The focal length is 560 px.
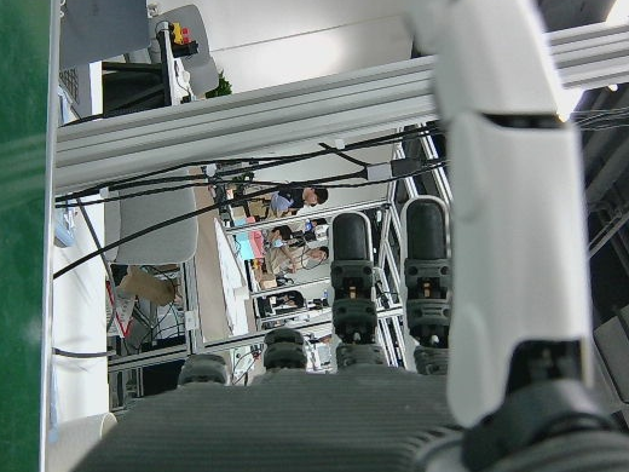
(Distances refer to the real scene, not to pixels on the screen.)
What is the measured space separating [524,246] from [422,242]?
0.15m

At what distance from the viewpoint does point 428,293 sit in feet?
0.73

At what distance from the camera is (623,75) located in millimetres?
578

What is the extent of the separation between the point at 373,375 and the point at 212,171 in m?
0.46

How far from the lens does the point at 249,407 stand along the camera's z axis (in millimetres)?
94

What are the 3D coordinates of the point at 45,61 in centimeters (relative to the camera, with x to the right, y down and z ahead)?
(-18.5, -12.0, 37.9)

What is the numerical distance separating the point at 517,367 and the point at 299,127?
1.597 ft

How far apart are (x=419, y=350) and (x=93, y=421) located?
802 mm

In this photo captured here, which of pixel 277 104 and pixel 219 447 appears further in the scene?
pixel 277 104

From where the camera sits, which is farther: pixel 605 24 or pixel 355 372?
pixel 605 24

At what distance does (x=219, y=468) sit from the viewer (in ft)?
0.26

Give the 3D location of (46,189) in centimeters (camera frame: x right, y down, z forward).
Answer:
(-16.6, -2.9, 34.4)

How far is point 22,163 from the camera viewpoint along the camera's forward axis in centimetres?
31.4

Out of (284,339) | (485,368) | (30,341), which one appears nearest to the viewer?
(485,368)

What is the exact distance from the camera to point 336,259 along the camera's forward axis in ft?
0.82

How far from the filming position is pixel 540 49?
85mm

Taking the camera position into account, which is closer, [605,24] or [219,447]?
[219,447]

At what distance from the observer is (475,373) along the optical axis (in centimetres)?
7.8

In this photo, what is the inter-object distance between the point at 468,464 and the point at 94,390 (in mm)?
1129

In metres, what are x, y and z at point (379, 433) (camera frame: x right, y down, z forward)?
(0.010, 0.029, 0.084)

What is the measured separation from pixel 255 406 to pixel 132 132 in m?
0.49

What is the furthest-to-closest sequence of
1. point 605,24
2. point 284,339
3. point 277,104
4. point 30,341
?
point 605,24 → point 277,104 → point 30,341 → point 284,339

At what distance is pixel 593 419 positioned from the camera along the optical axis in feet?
0.23
